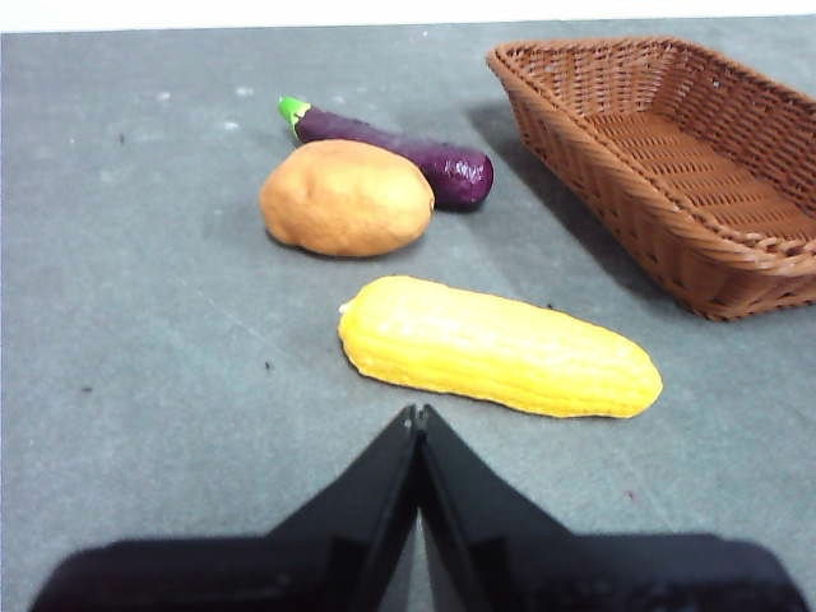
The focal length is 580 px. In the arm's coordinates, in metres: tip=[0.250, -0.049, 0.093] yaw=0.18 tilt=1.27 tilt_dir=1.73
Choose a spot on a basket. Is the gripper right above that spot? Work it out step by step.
Basket: at (684, 147)
Where the gripper would land: (402, 604)
Offset right in the picture ≈ 0.209 m
Offset up in the picture ≈ 0.341 m
Picture right, in the arm's axes = (cos(yaw), sin(yaw)) = (cos(0.18), sin(0.18)) = (0.984, 0.179)
Picture up, in the arm's axes = (-sin(yaw), cos(yaw)) = (-0.179, 0.984)
Move = offset right * picture right + offset up * picture up = 0.209 * (0.984, 0.179) + 0.341 * (-0.179, 0.984) = (0.145, 0.373) m
Goal = tip + move = (0.250, -0.049) + (0.145, 0.373) = (0.395, 0.324) m
Length of the move = sqrt(0.145^2 + 0.373^2) = 0.400 m
Lined up (within 0.02 m)? 0.400 >= 0.02, so no
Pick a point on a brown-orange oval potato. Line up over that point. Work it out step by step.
Brown-orange oval potato: at (347, 198)
Where the gripper would land: (402, 604)
Offset right in the picture ≈ -0.033 m
Offset up in the picture ≈ 0.172 m
Picture right, in the arm's axes = (cos(yaw), sin(yaw)) = (cos(0.18), sin(0.18)) = (0.984, 0.179)
Picture up, in the arm's axes = (-sin(yaw), cos(yaw)) = (-0.179, 0.984)
Move = offset right * picture right + offset up * picture up = -0.033 * (0.984, 0.179) + 0.172 * (-0.179, 0.984) = (-0.063, 0.163) m
Goal = tip + move = (0.250, -0.049) + (-0.063, 0.163) = (0.187, 0.114) m
Length of the move = sqrt((-0.063)^2 + 0.163^2) = 0.175 m
Already lined up (within 0.02 m)? 0.175 >= 0.02, so no
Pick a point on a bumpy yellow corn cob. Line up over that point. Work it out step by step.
Bumpy yellow corn cob: at (412, 332)
Where the gripper would land: (402, 604)
Offset right in the picture ≈ 0.000 m
Offset up in the picture ≈ 0.086 m
Picture right, in the arm's axes = (cos(yaw), sin(yaw)) = (cos(0.18), sin(0.18)) = (0.984, 0.179)
Picture up, in the arm's axes = (-sin(yaw), cos(yaw)) = (-0.179, 0.984)
Move = offset right * picture right + offset up * picture up = 0.000 * (0.984, 0.179) + 0.086 * (-0.179, 0.984) = (-0.015, 0.085) m
Goal = tip + move = (0.250, -0.049) + (-0.015, 0.085) = (0.235, 0.036) m
Length of the move = sqrt((-0.015)^2 + 0.085^2) = 0.086 m
Already lined up (within 0.02 m)? 0.086 >= 0.02, so no
